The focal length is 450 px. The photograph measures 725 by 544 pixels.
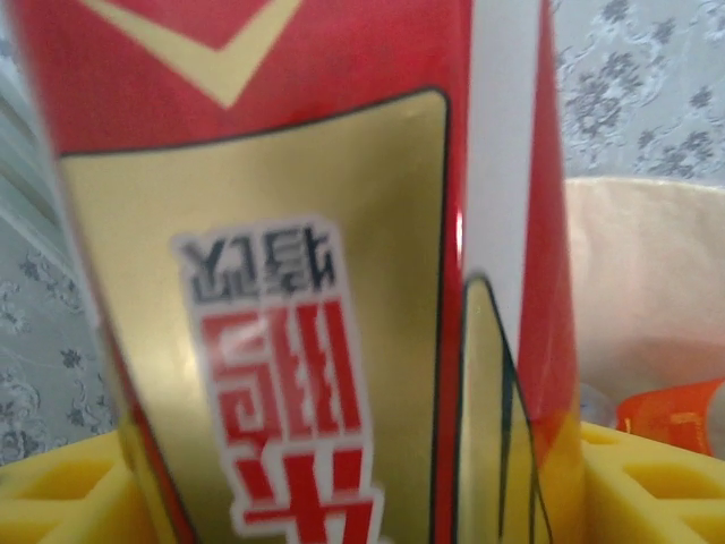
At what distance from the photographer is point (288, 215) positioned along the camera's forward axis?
0.167ft

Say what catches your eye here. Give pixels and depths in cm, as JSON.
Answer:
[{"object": "bin", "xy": [646, 282], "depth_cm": 21.1}, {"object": "orange-labelled bottle", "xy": [681, 414], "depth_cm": 20.4}]

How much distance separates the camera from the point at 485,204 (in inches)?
2.14

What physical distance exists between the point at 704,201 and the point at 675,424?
0.102 m

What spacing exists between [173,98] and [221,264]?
19mm

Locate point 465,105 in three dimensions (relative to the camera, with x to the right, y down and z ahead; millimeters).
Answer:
(11, -19, 52)

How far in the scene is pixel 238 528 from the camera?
0.185 ft

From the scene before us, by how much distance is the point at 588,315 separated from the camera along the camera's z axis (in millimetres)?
240

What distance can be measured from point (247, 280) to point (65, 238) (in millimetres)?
263

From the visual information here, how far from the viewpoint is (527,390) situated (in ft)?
0.198

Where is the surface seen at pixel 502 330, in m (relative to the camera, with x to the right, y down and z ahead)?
(0.017, 0.007, 0.058)

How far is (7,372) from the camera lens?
0.702ft

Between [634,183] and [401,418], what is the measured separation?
0.186 meters

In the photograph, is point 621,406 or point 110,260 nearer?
point 110,260

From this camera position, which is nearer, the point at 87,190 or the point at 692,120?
the point at 87,190

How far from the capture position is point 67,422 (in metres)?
0.240

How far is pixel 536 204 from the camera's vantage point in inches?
2.25
